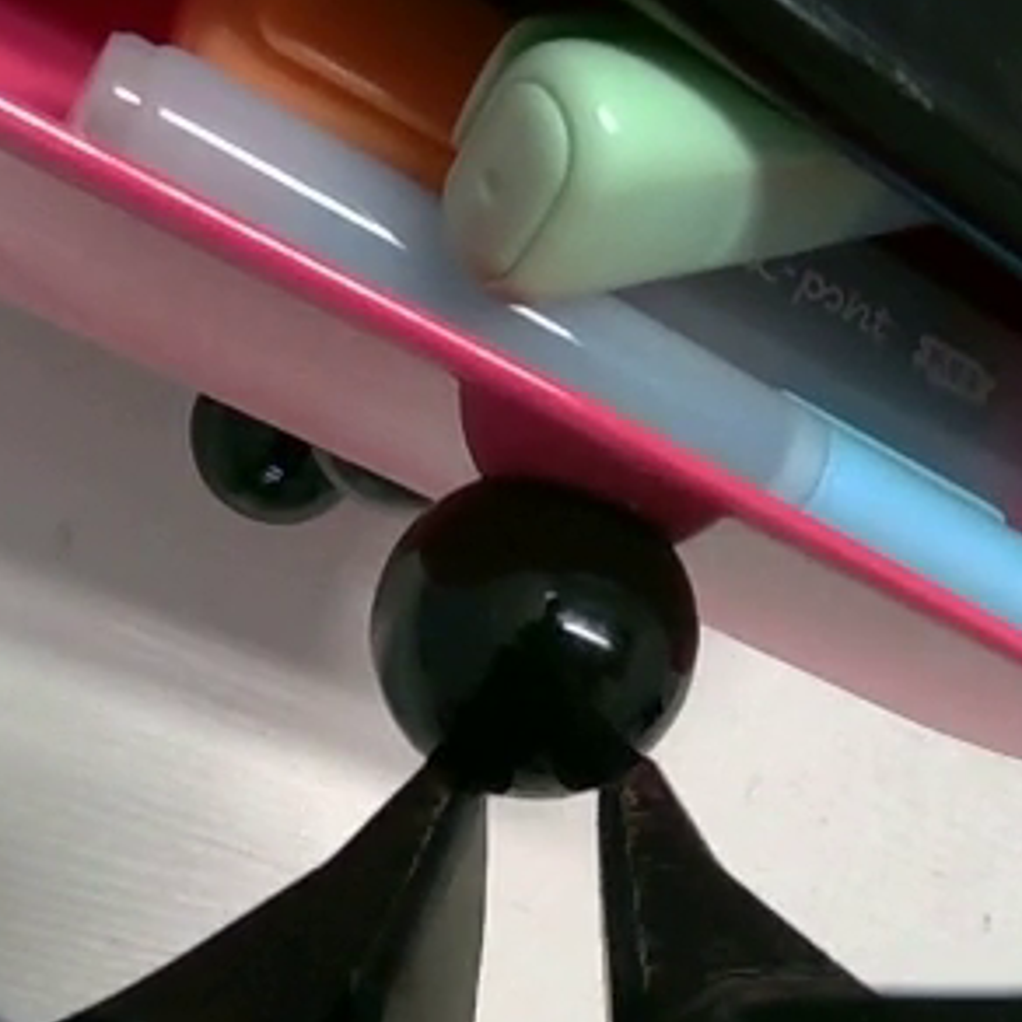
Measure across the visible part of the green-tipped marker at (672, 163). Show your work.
Physical size ~ 2.0 cm
Opposite edges: (649, 43), (693, 273)
Size in pixels = sqrt((693 - 649)**2 + (273 - 43)**2) = 234 px
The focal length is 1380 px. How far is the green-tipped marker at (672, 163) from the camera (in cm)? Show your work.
Depth = focal length * physical size / size in pixels = 1380 * 2.0 / 234 = 11.8 cm
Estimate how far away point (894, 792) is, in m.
0.358
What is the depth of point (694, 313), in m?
0.141
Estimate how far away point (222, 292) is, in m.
0.117
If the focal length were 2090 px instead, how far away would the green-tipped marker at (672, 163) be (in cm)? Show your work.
Depth = focal length * physical size / size in pixels = 2090 * 2.0 / 234 = 17.9 cm
